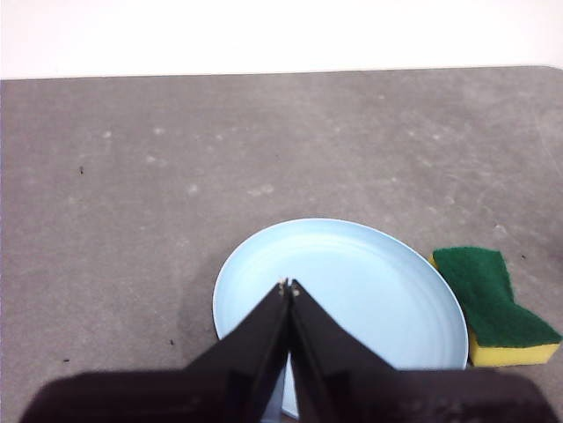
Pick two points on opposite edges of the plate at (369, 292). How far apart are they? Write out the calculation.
Physical size ≈ 20.2 cm
Edge pixels: (221, 269), (460, 309)
Apparent size = √((460 - 221)² + (309 - 269)²) = 242 px
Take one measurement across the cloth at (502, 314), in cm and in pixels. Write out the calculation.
Physical size ≈ 10.4 cm
Edge pixels: (475, 247), (522, 364)
Apparent size = √((522 - 475)² + (364 - 247)²) = 126 px
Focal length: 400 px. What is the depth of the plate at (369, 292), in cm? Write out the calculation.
Distance = focal length · physical size / apparent size = 400 · 20.2 / 242 = 33.4 cm
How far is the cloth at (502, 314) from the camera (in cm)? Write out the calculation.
Distance = focal length · physical size / apparent size = 400 · 10.4 / 126 = 33.0 cm
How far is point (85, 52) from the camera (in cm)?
64.2
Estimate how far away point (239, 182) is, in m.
0.481
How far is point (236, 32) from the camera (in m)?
0.699
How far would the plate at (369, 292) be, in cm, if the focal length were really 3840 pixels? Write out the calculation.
Distance = focal length · physical size / apparent size = 3840 · 20.2 / 242 = 320.5 cm
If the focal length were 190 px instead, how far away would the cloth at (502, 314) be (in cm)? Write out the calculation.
Distance = focal length · physical size / apparent size = 190 · 10.4 / 126 = 15.7 cm
